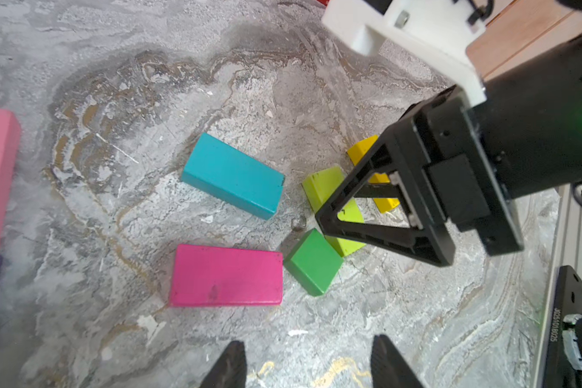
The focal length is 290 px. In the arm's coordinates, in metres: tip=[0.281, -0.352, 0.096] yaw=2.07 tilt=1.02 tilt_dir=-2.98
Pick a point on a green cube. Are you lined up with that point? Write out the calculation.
Green cube: pixel (312, 262)
Spot straight below the gripper: (241, 345)
Error right in the picture ≈ 0.037 m
Error up in the picture ≈ 0.043 m
Picture right, in the arm's axes = (cos(yaw), sin(yaw)) = (cos(2.07), sin(2.07)) = (-0.479, 0.878)
Picture up, in the arm's axes = (-sin(yaw), cos(yaw)) = (-0.878, -0.479)
Move = error right × picture right + error up × picture up = 0.037 × (-0.479, 0.878) + 0.043 × (-0.878, -0.479) = (-0.055, 0.012) m
Target = tip + move = (0.281, -0.352) + (-0.055, 0.012) = (0.226, -0.340) m
Distance to move = √((-0.055)² + 0.012²) = 0.056 m
Lined up (within 0.02 m)? 0.056 ≥ 0.02, so no
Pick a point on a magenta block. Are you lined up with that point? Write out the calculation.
Magenta block: pixel (218, 277)
Spot straight below the gripper: (241, 345)
Error right in the picture ≈ -0.020 m
Error up in the picture ≈ 0.030 m
Picture right, in the arm's axes = (cos(yaw), sin(yaw)) = (cos(2.07), sin(2.07)) = (-0.479, 0.878)
Picture up, in the arm's axes = (-sin(yaw), cos(yaw)) = (-0.878, -0.479)
Move = error right × picture right + error up × picture up = -0.020 × (-0.479, 0.878) + 0.030 × (-0.878, -0.479) = (-0.017, -0.032) m
Target = tip + move = (0.281, -0.352) + (-0.017, -0.032) = (0.264, -0.384) m
Distance to move = √((-0.017)² + (-0.032)²) = 0.036 m
Lined up (within 0.02 m)? 0.036 ≥ 0.02, so no
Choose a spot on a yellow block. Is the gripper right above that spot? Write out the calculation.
Yellow block: pixel (385, 206)
Spot straight below the gripper: (241, 345)
Error right in the picture ≈ 0.110 m
Error up in the picture ≈ 0.095 m
Picture right, in the arm's axes = (cos(yaw), sin(yaw)) = (cos(2.07), sin(2.07)) = (-0.479, 0.878)
Picture up, in the arm's axes = (-sin(yaw), cos(yaw)) = (-0.878, -0.479)
Move = error right × picture right + error up × picture up = 0.110 × (-0.479, 0.878) + 0.095 × (-0.878, -0.479) = (-0.136, 0.051) m
Target = tip + move = (0.281, -0.352) + (-0.136, 0.051) = (0.145, -0.301) m
Distance to move = √((-0.136)² + 0.051²) = 0.145 m
Lined up (within 0.02 m)? 0.145 ≥ 0.02, so no
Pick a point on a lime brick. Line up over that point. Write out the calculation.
Lime brick: pixel (320, 183)
Spot straight below the gripper: (241, 345)
Error right in the picture ≈ 0.044 m
Error up in the picture ≈ 0.097 m
Picture right, in the arm's axes = (cos(yaw), sin(yaw)) = (cos(2.07), sin(2.07)) = (-0.479, 0.878)
Picture up, in the arm's axes = (-sin(yaw), cos(yaw)) = (-0.878, -0.479)
Move = error right × picture right + error up × picture up = 0.044 × (-0.479, 0.878) + 0.097 × (-0.878, -0.479) = (-0.106, -0.008) m
Target = tip + move = (0.281, -0.352) + (-0.106, -0.008) = (0.175, -0.360) m
Distance to move = √((-0.106)² + (-0.008)²) = 0.106 m
Lined up to begin with (within 0.02 m)? 0.106 ≥ 0.02, so no
